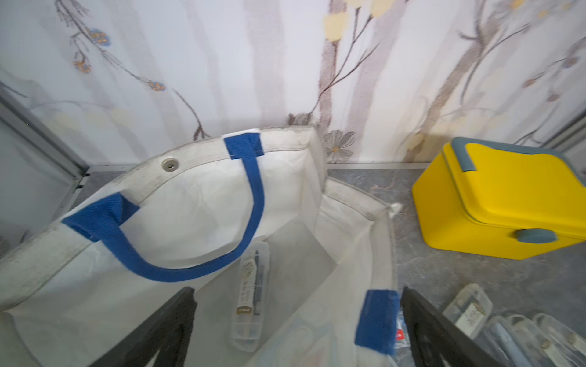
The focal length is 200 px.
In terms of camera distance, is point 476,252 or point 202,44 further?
point 476,252

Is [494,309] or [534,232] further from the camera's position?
[494,309]

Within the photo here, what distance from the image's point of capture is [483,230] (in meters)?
0.321

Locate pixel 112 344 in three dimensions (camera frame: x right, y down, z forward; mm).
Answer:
(-189, 155, 209)

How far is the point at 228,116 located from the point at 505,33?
0.499 m

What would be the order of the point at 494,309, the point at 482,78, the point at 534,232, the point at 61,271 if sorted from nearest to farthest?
the point at 61,271, the point at 534,232, the point at 494,309, the point at 482,78

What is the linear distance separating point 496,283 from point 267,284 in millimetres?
419

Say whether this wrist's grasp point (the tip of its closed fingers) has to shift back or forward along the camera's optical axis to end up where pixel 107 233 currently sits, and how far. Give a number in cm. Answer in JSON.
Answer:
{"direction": "forward", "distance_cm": 6.9}

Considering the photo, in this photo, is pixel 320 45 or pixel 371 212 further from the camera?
pixel 320 45

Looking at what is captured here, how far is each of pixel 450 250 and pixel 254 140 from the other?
0.417m

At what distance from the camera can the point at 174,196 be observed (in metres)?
0.222

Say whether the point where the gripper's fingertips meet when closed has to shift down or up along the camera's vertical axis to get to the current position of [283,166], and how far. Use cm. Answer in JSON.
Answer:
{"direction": "up", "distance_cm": 6.8}

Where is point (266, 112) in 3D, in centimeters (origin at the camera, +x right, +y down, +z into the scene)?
(-6.1, -12.8, 40.6)

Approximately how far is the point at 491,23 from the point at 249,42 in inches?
15.20

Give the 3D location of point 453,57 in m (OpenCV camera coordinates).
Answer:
(0.275, -0.206, 0.362)

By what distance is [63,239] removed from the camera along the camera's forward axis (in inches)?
5.96

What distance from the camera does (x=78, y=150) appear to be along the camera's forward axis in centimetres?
43.5

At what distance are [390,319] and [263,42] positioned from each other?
35.9cm

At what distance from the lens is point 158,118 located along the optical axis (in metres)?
0.396

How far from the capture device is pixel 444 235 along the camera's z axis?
364mm

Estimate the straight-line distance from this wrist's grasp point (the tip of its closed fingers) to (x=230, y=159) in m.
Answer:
0.174

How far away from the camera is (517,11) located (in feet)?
1.047

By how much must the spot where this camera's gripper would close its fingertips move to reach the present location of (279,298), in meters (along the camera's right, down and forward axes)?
(-0.029, 0.125, 0.234)

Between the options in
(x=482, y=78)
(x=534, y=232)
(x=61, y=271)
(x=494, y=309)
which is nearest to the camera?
(x=61, y=271)

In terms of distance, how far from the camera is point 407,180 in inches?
19.35

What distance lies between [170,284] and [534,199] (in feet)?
1.724

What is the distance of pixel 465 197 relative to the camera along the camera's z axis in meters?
0.314
